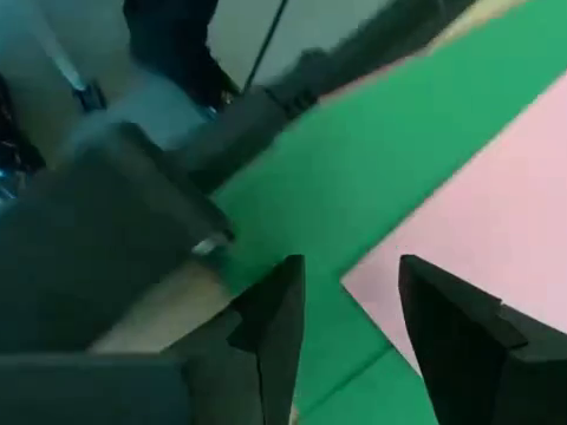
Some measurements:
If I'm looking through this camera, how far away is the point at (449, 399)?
Approx. 7.3 centimeters
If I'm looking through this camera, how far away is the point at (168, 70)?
Approx. 12.1 centimeters
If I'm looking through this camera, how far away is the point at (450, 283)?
Approx. 8.2 centimeters
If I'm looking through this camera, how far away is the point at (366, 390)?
Approx. 11.7 centimeters
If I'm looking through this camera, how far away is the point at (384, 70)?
Approx. 12.7 centimeters
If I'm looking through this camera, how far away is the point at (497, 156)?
Approx. 13.1 centimeters
